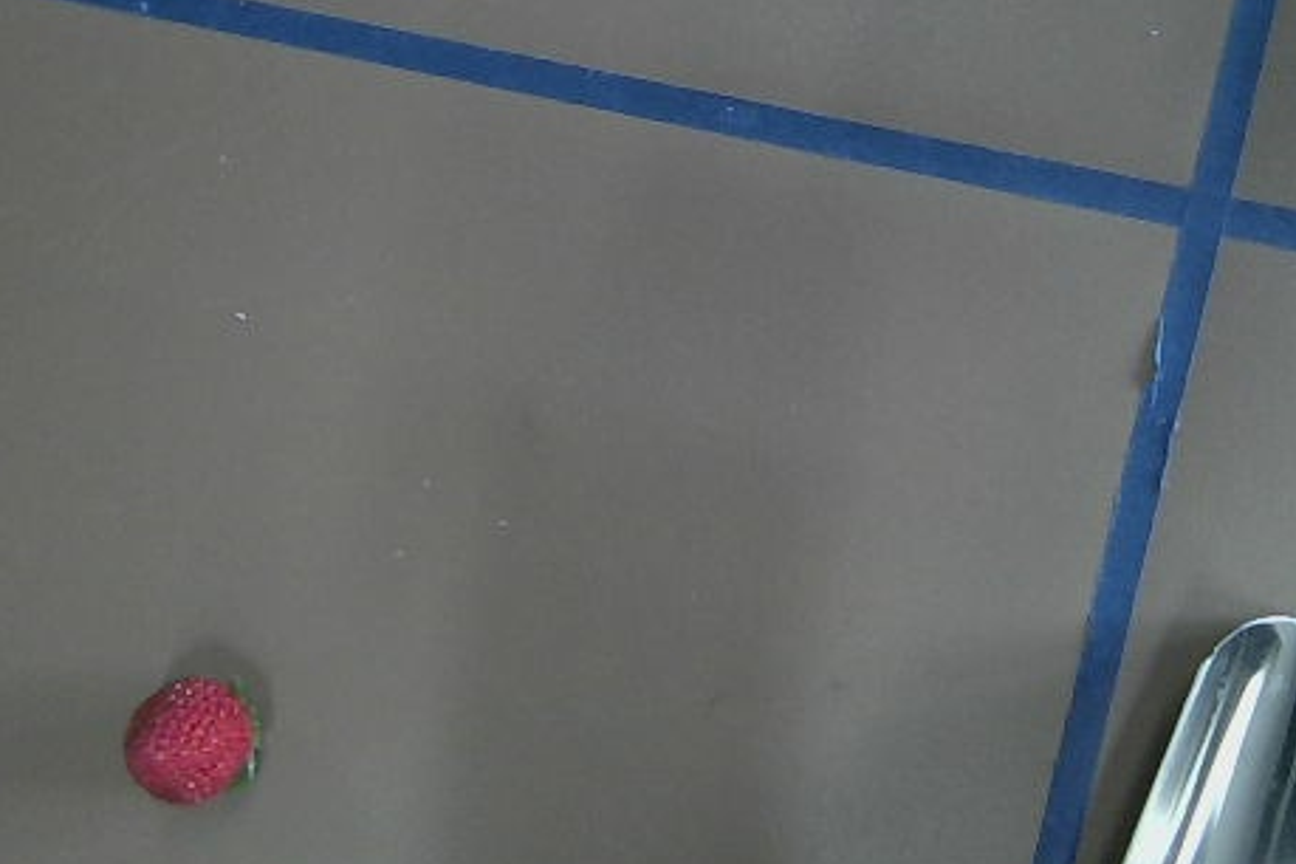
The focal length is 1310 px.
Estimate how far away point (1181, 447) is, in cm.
32.7
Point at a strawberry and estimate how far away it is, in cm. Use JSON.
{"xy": [190, 741], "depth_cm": 33.0}
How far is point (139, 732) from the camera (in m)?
0.33
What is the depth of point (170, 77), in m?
0.36
